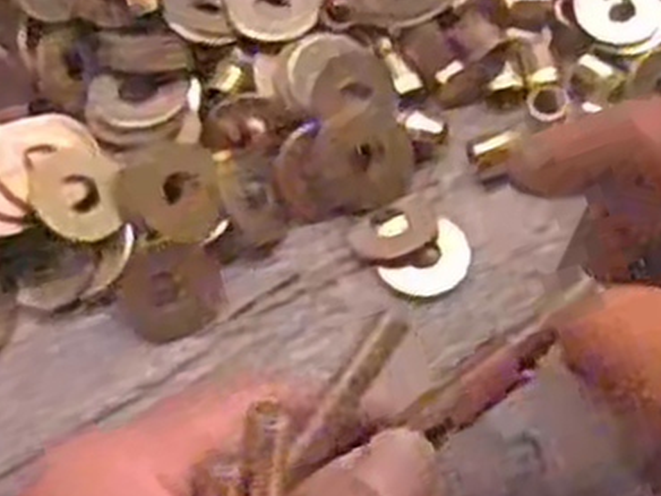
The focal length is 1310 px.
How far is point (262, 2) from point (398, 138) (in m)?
0.045

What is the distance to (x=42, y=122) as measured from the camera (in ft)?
0.920

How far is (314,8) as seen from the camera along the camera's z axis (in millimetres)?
304

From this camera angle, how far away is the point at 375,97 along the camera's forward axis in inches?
11.58

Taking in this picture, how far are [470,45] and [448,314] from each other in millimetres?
65

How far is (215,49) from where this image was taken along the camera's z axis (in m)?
0.297

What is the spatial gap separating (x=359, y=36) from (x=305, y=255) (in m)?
0.054

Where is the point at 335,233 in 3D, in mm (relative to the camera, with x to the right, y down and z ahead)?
(1, -3, 292)

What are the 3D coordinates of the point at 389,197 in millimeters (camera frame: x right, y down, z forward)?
(13, -11, 295)

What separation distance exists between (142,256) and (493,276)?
75mm

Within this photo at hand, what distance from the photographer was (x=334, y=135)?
0.952 ft

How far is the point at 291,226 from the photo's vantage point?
0.960 feet

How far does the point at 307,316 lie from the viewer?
0.933 feet

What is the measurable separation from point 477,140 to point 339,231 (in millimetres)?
39

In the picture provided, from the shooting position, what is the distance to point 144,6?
11.68 inches

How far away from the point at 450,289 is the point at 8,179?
96mm

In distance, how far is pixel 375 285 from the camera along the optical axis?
28.8cm

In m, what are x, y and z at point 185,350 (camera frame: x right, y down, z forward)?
(-0.030, 0.021, 0.279)
